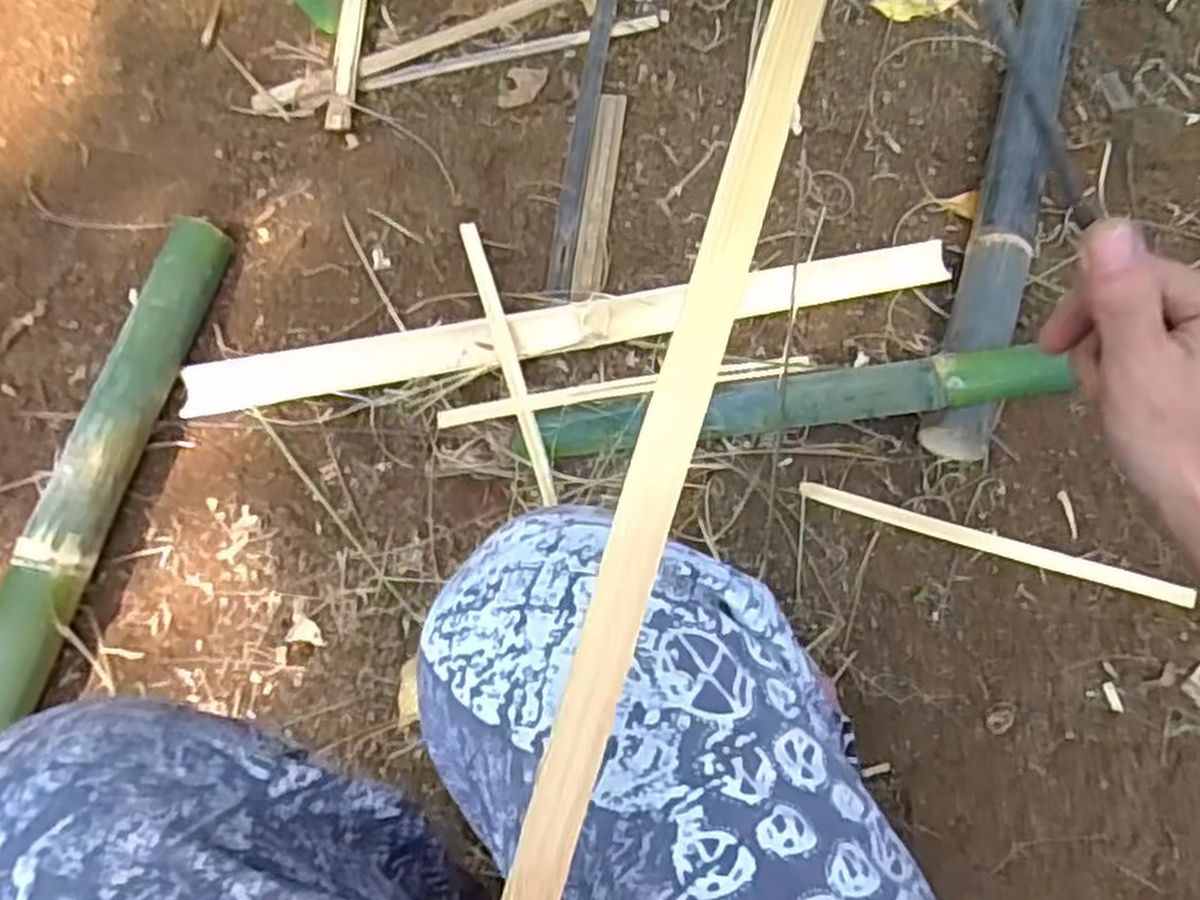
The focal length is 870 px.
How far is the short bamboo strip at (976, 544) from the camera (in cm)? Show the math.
Edges: (799, 491), (1198, 601)
Actual size ≈ 37.4 cm
Size in the image = √((1198 − 799)² + (601 − 491)²) = 414 px
Distance from the camera = focal length × actual size ÷ size in the image = 870 × 37.4 ÷ 414 = 78.6 cm
